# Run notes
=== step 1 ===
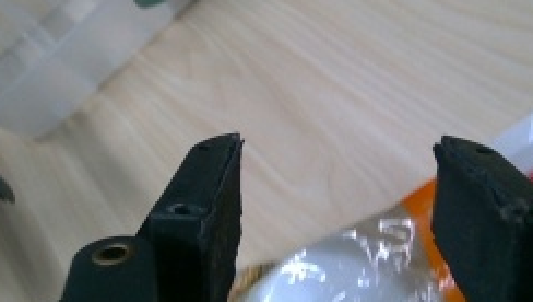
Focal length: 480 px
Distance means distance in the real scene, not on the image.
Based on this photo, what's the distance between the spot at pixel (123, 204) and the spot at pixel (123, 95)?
85 mm

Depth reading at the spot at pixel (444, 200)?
93 mm

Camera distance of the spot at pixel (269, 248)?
236 mm

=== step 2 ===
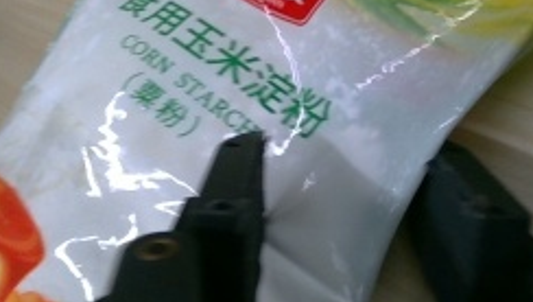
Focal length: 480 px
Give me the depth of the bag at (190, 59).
108 mm

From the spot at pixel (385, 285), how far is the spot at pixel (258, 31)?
66 mm

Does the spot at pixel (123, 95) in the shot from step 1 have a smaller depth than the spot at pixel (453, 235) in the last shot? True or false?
false

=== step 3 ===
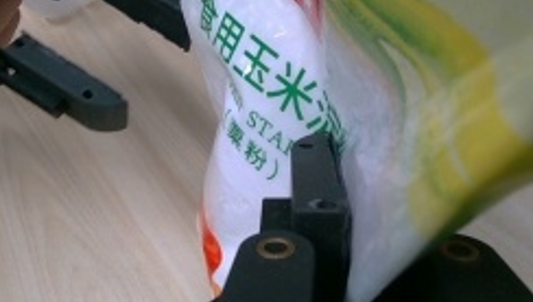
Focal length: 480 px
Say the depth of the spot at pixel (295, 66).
111 mm

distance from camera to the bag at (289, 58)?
113 mm

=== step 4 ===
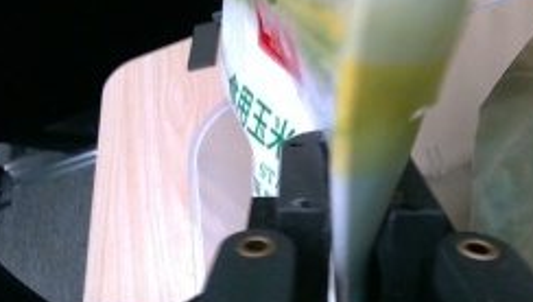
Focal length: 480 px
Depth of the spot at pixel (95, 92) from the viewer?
1063 mm

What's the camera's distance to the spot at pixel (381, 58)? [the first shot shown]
266 mm

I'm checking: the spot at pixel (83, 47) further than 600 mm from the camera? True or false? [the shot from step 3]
false

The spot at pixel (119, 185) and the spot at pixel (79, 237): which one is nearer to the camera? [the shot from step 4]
the spot at pixel (119, 185)

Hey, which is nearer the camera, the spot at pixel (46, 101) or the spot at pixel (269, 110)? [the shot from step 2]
the spot at pixel (269, 110)

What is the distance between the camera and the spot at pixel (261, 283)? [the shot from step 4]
63 mm

